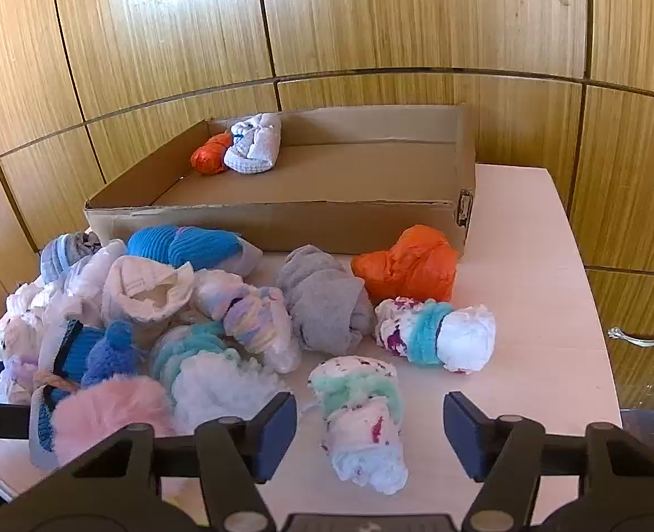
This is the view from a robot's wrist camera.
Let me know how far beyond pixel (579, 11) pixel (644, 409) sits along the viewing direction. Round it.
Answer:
25cm
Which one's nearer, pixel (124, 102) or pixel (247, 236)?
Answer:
pixel (247, 236)
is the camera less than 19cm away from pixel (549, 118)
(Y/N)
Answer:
N
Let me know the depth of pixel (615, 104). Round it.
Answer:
30cm
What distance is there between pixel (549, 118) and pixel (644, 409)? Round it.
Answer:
54cm
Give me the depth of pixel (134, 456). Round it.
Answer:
7cm
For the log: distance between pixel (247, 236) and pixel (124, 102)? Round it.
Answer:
36cm
